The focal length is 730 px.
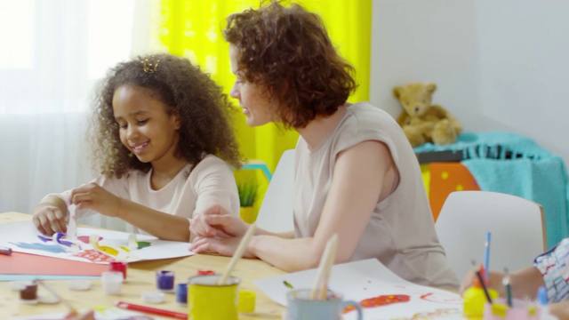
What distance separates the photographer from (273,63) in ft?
4.44

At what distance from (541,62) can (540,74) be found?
0.18ft

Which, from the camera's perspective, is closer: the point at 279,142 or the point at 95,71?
the point at 95,71

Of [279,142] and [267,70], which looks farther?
[279,142]

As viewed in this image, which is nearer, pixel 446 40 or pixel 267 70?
pixel 267 70

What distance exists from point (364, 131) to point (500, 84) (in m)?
2.47

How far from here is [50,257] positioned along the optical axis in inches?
51.2

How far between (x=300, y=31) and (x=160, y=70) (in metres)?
0.61

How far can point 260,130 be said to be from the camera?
3090mm

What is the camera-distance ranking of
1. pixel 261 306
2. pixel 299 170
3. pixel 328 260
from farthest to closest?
pixel 299 170, pixel 261 306, pixel 328 260

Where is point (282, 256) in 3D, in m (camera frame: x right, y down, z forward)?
(0.00, 0.17, 1.26)

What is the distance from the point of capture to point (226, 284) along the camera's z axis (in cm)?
87

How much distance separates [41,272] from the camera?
1194 millimetres

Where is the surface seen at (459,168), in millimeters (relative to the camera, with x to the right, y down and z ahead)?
(714, 35, 3004)

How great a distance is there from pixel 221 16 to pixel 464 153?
3.79 ft

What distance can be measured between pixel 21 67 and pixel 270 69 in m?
1.39

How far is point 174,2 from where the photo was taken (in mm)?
2814

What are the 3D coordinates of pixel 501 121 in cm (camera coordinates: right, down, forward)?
(105, -19, 356)

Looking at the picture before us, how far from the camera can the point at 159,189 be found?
186cm

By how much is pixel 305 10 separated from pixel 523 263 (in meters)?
0.66

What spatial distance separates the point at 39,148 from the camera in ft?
8.22

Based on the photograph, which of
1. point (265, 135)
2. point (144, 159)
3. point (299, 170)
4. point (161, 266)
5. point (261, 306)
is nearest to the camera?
point (261, 306)

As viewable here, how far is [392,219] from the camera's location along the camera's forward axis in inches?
53.6
